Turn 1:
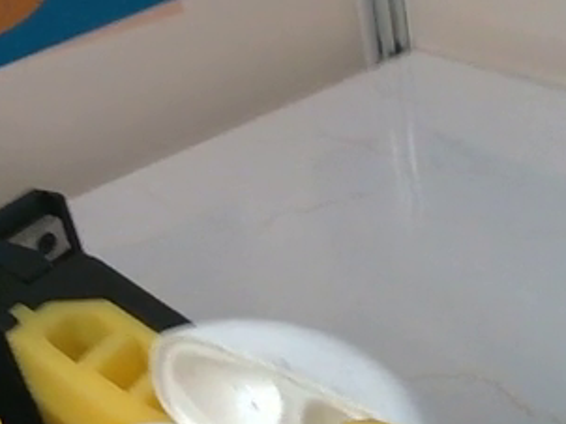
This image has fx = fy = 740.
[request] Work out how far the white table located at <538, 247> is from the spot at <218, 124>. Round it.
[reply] The actual distance between the white table located at <538, 247> and the spot at <218, 124> is close to 42 centimetres.
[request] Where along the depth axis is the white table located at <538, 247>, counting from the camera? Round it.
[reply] Relative to the camera, the white table located at <538, 247> sits at a depth of 51 centimetres.
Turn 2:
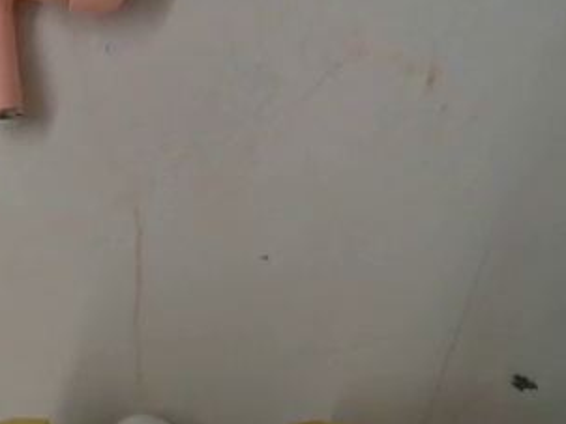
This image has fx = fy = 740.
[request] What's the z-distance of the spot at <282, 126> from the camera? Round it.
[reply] Along the camera's viewing axis, the spot at <282, 126> is 10 centimetres out.
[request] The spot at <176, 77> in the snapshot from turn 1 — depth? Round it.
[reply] In camera coordinates, the spot at <176, 77> in the snapshot from turn 1 has a depth of 78 centimetres.
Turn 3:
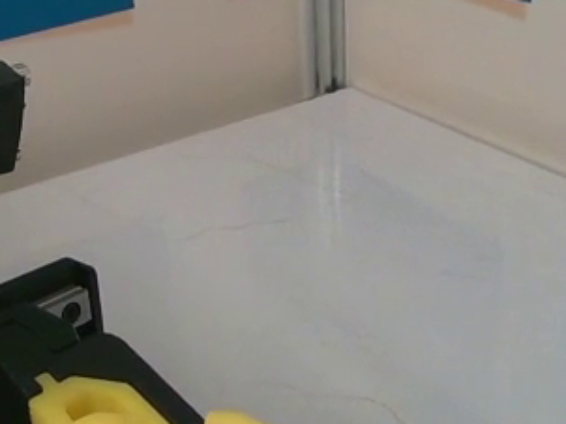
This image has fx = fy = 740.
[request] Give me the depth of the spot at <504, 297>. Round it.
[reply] From where the picture was taken, the spot at <504, 297> is about 52 centimetres away.
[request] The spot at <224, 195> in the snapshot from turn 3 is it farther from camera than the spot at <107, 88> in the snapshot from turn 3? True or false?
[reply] False
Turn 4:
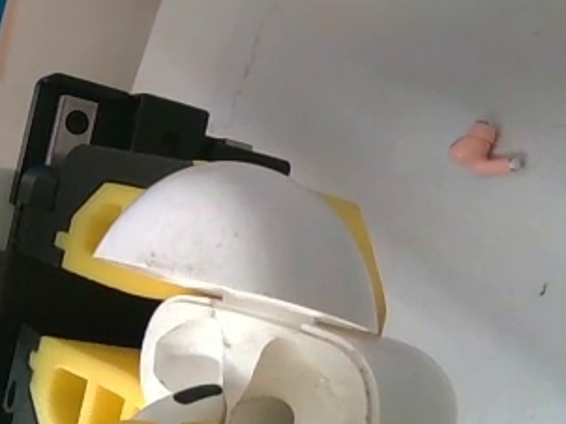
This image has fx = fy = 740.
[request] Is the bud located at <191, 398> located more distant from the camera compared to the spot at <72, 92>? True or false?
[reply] False
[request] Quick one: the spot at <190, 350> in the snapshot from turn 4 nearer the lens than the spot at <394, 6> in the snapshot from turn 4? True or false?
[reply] True
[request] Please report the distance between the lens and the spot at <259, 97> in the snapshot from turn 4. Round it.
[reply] The spot at <259, 97> in the snapshot from turn 4 is at a depth of 52 centimetres.
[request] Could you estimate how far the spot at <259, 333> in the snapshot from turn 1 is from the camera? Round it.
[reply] From the lens, the spot at <259, 333> in the snapshot from turn 1 is about 11 centimetres away.
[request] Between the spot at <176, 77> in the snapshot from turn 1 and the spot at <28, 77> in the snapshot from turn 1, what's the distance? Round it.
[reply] Measured in 3D, the distance from the spot at <176, 77> in the snapshot from turn 1 to the spot at <28, 77> in the snapshot from turn 1 is 16 centimetres.
